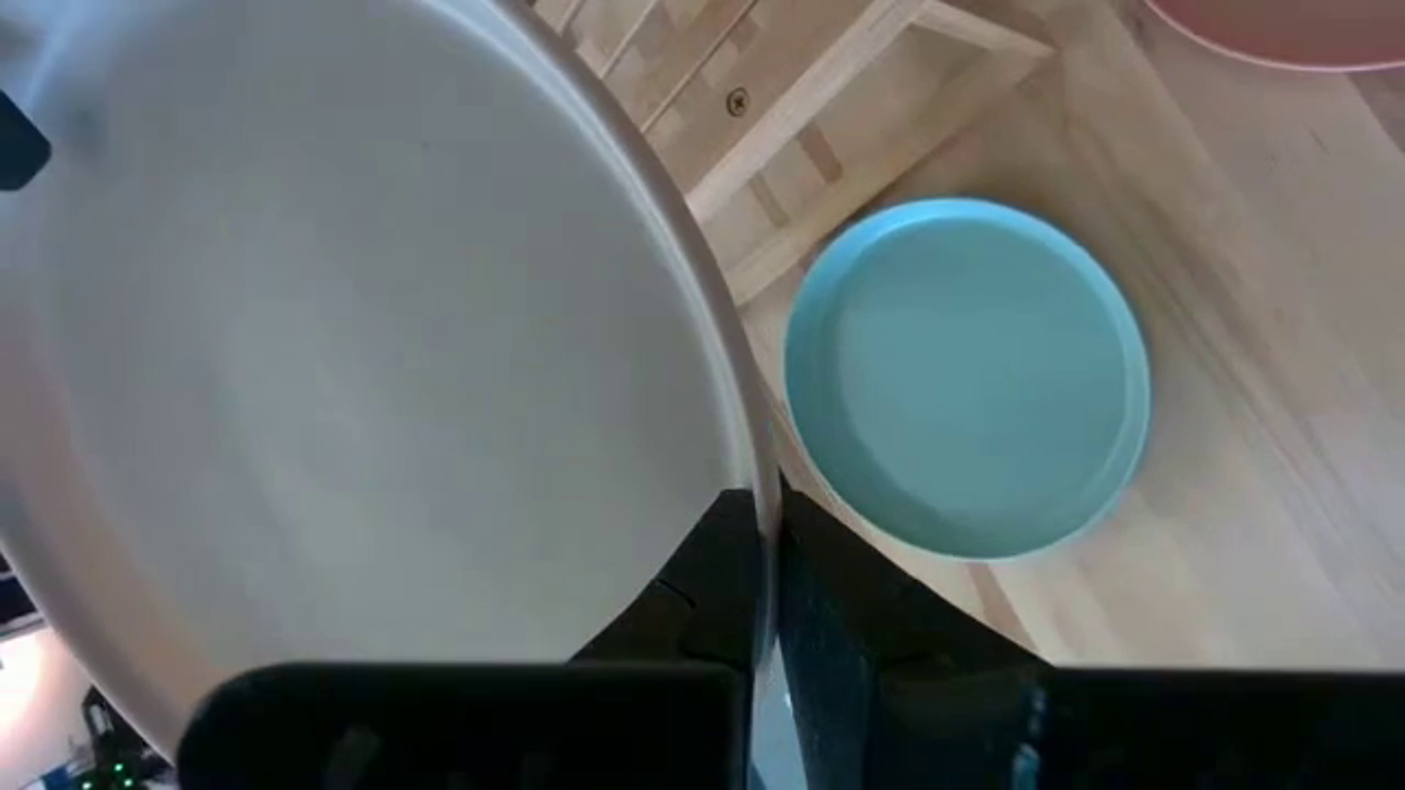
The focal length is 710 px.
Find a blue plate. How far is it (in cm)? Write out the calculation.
Pixel: (969, 371)
Edges: (787, 379), (1149, 379)
Span in the image = 1149 - 787 = 362 px
Real span ≈ 18.4 cm
Distance from the camera = focal length · real span / span in the image = 710 · 18.4 / 362 = 36.1 cm
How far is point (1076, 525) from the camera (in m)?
0.34
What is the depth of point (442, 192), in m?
0.12
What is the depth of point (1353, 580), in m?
0.28
